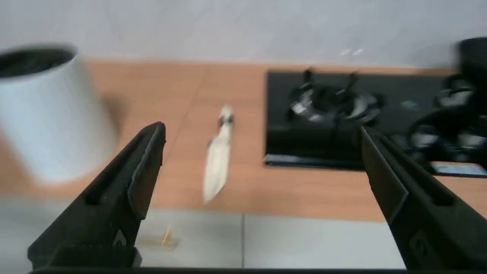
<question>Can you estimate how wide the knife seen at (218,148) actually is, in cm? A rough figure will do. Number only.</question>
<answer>4</answer>
